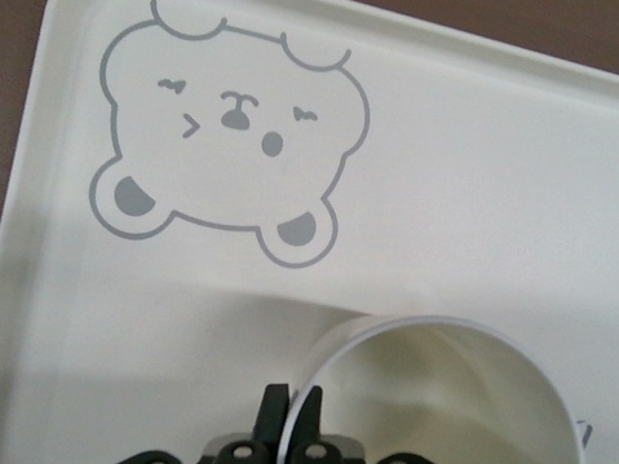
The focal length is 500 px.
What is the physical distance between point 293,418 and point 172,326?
0.07 meters

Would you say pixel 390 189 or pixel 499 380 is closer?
pixel 499 380

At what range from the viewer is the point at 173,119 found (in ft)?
0.63

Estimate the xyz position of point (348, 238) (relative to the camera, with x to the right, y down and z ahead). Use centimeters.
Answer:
(1.6, 0.3, 20.0)

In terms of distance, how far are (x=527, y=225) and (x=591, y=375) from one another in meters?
0.07

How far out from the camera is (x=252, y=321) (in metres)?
0.19

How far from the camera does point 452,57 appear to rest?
20.6 centimetres

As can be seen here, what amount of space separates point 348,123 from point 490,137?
62mm

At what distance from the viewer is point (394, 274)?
0.663ft

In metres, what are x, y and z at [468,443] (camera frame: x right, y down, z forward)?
(0.060, 0.080, 0.184)

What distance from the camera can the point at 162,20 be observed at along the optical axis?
19.2cm

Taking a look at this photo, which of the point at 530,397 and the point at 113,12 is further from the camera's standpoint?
the point at 113,12

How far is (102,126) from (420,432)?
0.17 m

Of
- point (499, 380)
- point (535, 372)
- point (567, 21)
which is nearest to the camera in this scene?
point (535, 372)

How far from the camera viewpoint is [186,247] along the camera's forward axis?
191 millimetres

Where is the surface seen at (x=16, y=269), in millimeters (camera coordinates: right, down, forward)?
(-103, 13, 178)

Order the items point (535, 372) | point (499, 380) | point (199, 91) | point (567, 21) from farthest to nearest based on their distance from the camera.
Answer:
point (567, 21), point (199, 91), point (499, 380), point (535, 372)

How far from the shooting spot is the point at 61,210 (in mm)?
185

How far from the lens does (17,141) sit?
187 mm

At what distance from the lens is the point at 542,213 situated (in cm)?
21.2

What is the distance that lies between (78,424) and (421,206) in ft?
0.51

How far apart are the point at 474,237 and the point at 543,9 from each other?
0.11 meters

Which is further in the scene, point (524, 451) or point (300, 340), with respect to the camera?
point (300, 340)
